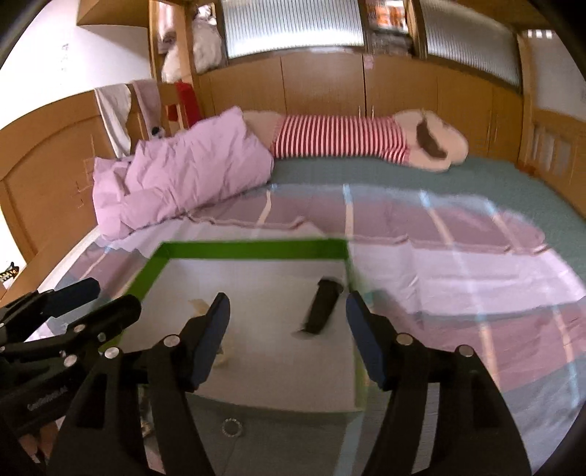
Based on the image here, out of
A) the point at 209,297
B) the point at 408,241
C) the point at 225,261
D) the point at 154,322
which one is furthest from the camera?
the point at 408,241

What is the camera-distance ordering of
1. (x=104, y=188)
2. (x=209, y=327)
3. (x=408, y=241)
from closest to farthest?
(x=209, y=327) → (x=408, y=241) → (x=104, y=188)

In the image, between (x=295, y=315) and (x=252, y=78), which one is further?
(x=252, y=78)

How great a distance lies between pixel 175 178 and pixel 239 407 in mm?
526

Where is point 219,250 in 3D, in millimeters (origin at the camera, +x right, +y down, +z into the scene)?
(-99, 17, 309)

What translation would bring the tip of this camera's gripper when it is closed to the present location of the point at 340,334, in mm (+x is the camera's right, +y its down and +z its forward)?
(53, 65, 90)

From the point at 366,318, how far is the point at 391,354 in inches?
0.96

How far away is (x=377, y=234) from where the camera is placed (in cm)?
39.2

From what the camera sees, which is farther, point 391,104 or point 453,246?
point 391,104

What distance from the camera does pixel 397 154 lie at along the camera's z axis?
2.343 ft

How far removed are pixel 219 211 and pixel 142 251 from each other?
0.691 ft

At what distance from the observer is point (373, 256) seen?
0.35 meters

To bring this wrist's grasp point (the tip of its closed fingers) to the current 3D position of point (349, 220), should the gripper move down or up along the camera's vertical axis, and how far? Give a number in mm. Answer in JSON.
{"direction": "up", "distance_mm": 74}

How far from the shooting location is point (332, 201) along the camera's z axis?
515 mm

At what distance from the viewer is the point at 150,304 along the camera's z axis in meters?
0.26

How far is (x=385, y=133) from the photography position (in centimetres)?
73.6

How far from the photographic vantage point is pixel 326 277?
282mm

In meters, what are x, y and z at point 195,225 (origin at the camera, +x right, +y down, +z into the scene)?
(-0.216, -0.031, 0.487)

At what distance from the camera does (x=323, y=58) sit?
0.79 m

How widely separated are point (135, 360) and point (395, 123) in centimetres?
96.7

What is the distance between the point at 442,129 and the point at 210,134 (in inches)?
33.19

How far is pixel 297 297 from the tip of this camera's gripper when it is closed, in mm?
148

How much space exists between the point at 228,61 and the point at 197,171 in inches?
34.17

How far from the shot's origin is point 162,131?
70.4cm

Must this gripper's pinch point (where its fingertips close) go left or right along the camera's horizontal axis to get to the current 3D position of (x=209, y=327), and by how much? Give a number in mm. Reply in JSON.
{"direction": "left", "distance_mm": 35}

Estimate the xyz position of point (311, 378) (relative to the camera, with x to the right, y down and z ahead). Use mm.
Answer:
(21, 131, 182)
